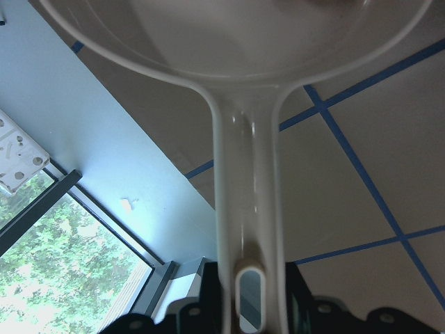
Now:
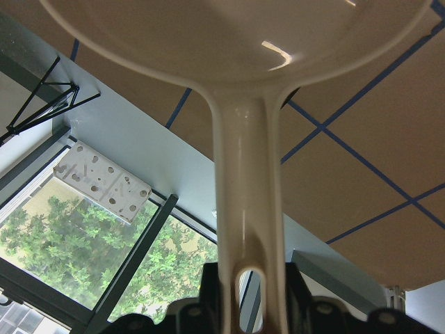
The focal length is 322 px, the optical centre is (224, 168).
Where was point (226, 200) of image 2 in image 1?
moved
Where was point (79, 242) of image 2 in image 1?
out of view
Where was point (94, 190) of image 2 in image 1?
out of view
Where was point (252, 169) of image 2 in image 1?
moved
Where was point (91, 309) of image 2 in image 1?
out of view
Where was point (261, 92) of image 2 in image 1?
moved
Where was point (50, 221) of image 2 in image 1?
out of view
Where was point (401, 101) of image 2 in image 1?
out of view
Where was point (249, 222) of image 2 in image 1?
moved
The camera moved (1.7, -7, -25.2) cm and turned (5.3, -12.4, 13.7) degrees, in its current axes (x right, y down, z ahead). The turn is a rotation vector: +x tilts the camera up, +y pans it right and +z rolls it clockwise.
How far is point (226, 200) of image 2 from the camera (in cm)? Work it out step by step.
In image 1: it moved, so can't triangulate
Depth ≈ 14.4 cm
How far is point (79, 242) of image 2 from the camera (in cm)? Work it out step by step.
In image 1: out of view, so can't triangulate
Depth ≈ 200.2 cm
